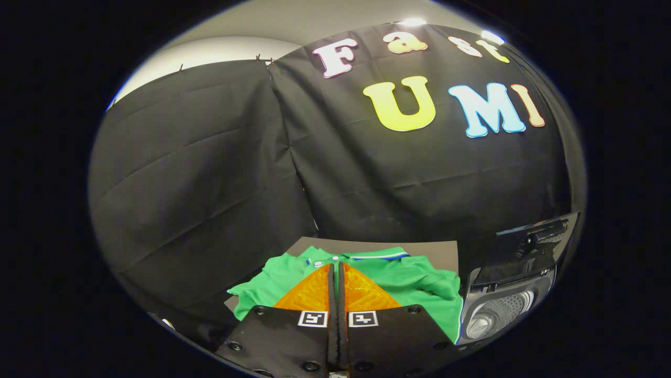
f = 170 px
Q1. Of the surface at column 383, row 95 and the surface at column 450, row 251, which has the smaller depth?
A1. The surface at column 450, row 251

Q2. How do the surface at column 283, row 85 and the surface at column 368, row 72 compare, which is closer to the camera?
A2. The surface at column 368, row 72

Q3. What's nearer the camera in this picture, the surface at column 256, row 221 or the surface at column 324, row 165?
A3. The surface at column 256, row 221

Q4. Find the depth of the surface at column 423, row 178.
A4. Approx. 76.4 centimeters

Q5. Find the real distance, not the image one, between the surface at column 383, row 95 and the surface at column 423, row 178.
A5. Approx. 51.1 centimeters

